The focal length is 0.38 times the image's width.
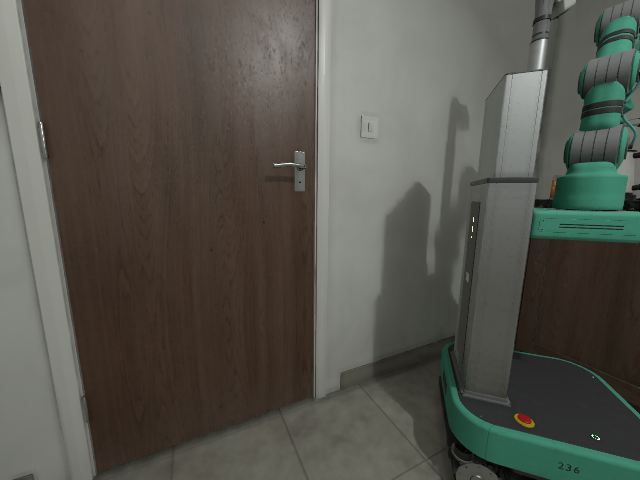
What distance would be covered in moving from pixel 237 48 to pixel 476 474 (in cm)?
152.5

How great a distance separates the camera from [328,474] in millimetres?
868

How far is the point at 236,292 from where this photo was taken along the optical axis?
3.180 feet

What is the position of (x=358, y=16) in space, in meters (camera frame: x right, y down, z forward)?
(0.148, -0.862, 1.006)

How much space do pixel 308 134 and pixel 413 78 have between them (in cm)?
58.3

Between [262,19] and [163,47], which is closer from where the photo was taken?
[163,47]

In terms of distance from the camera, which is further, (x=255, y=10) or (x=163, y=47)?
(x=255, y=10)

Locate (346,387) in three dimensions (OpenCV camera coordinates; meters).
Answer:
(0.128, 0.711, 1.258)

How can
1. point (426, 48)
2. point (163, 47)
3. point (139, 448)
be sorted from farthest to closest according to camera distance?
point (426, 48), point (139, 448), point (163, 47)

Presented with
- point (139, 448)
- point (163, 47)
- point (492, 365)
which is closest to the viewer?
point (163, 47)

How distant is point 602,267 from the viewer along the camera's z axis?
1.040m

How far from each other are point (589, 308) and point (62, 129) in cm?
193.7

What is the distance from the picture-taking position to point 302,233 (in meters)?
1.049

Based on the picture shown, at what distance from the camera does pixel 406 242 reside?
1295mm

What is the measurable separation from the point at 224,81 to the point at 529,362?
60.83 inches

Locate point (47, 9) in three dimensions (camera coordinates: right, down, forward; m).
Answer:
(-0.682, -0.577, 0.653)

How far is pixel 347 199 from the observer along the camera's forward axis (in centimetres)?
110.9

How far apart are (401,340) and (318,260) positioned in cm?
69.7

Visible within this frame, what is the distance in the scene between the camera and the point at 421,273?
137.5 centimetres

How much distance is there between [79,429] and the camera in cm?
80.8

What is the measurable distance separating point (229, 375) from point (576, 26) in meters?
2.554

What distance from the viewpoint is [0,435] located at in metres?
0.734

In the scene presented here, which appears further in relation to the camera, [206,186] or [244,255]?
[244,255]
